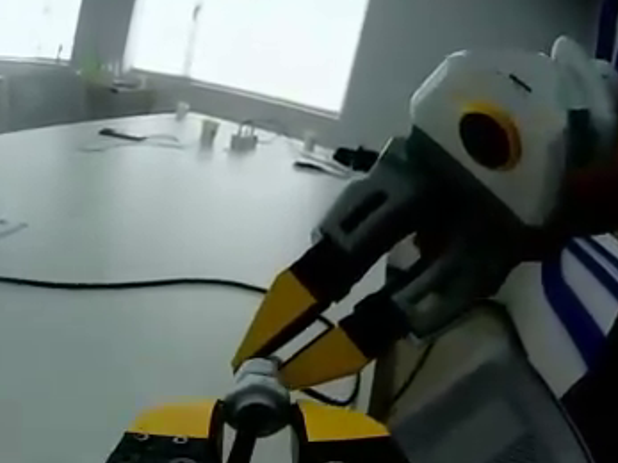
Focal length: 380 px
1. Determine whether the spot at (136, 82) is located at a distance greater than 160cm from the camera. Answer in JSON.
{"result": true}
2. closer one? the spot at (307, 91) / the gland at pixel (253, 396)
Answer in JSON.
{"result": "gland at pixel (253, 396)"}
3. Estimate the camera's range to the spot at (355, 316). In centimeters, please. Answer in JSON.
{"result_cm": 15.5}
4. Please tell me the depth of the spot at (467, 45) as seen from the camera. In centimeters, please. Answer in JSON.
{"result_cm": 204.6}
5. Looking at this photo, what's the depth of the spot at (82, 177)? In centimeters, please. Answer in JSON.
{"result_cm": 74.9}
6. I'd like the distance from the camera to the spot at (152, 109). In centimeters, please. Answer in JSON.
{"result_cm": 266.6}
